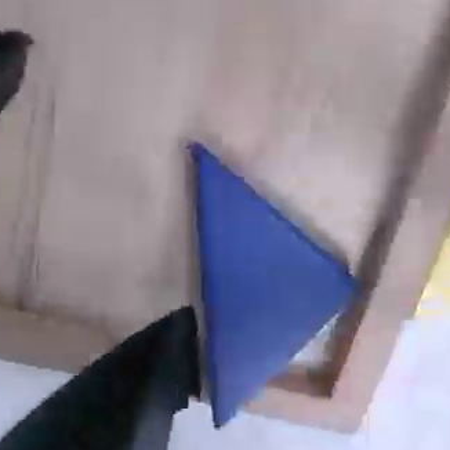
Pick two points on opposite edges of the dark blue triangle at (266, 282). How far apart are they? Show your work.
True span: about 3.4 cm
Edge pixels: (202, 286), (352, 278)
Apparent span = sqrt((352 - 202)^2 + (286 - 278)^2) = 150 px
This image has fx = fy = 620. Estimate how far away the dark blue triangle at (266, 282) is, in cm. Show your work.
Depth = focal length * true span / apparent span = 620 * 3.4 / 150 = 14.1 cm
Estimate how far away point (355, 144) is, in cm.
13.2
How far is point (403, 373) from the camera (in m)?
0.159
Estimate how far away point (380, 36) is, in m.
0.123
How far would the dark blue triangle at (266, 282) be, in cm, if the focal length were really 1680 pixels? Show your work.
Depth = focal length * true span / apparent span = 1680 * 3.4 / 150 = 38.1 cm
